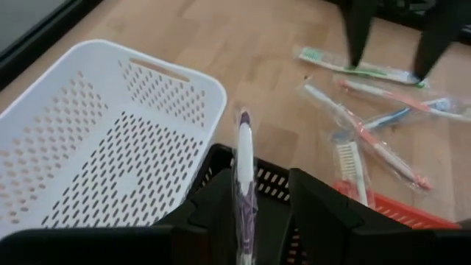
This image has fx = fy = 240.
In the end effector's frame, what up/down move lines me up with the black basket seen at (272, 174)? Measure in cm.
Shift 5.6 cm down.

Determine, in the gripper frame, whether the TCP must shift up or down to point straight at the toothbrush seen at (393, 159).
You'd move down.

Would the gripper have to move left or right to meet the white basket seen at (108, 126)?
Easy: left.

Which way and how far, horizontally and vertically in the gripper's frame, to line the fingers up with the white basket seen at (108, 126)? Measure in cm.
Go 15.4 cm left and 2.5 cm down.

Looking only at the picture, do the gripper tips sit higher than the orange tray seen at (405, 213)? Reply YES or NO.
YES.

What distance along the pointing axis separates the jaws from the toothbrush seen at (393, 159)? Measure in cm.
Estimated 15.4 cm.

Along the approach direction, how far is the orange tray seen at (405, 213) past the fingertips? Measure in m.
0.070 m from the fingertips.

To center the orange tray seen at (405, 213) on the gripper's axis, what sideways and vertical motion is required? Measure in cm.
You'd move 13.3 cm right and 7.7 cm down.

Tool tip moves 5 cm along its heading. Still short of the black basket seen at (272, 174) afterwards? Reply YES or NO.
YES.

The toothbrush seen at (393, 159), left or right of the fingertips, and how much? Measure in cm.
About 17.1 cm right, I think.

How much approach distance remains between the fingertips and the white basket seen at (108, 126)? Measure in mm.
154 mm more.

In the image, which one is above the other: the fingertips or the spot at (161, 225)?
In the image, the fingertips are above the spot at (161, 225).

